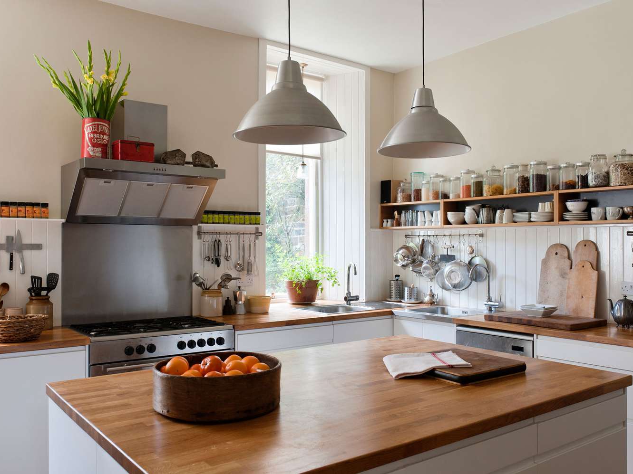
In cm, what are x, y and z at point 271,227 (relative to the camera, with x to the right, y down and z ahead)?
(-43, -9, 500)

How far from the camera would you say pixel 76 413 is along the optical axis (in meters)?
1.64

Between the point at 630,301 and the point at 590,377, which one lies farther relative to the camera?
the point at 630,301

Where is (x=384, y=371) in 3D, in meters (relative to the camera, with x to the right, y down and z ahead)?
(0.28, 0.56, 2.20)

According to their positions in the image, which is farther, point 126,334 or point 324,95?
point 324,95

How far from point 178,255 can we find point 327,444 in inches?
114

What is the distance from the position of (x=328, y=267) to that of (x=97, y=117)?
2.59m

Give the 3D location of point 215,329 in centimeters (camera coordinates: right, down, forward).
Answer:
(-66, 61, 349)

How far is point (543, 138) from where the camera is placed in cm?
412

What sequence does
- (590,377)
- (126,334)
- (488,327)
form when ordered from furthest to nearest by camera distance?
1. (488,327)
2. (126,334)
3. (590,377)

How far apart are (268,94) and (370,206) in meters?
3.19

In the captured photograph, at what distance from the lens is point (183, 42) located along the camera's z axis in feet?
13.5

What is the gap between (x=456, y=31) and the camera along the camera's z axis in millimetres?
4298

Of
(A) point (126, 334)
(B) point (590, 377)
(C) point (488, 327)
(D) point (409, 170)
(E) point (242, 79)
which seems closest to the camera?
(B) point (590, 377)

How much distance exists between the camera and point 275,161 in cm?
505

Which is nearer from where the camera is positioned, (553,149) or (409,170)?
(553,149)

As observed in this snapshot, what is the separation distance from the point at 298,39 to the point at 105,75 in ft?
5.80

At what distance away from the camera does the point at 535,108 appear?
4.20 m

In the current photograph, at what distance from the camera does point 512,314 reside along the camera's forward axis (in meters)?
3.82

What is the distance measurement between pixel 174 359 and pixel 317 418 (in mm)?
501

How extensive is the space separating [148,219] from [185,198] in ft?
1.02

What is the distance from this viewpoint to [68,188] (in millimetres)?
3427

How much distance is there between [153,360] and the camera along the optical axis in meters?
3.22
